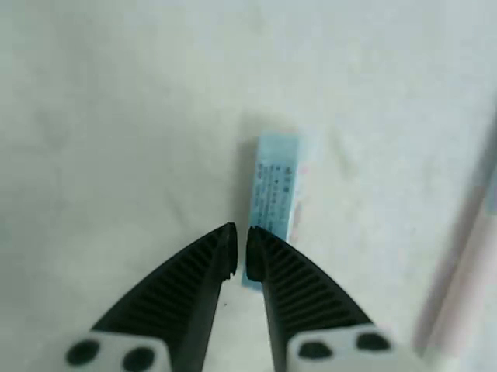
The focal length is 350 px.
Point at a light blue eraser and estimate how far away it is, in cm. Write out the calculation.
Location: (273, 194)
Edge pixels: (253, 183), (294, 188)
Span in pixels = √((294 − 253)² + (188 − 183)²) = 41 px
True span ≈ 1.6 cm
Distance from the camera = focal length × true span / span in pixels = 350 × 1.6 / 41 = 13.7 cm
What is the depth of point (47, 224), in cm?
14.6
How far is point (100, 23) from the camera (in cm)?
13.5
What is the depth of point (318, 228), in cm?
14.8
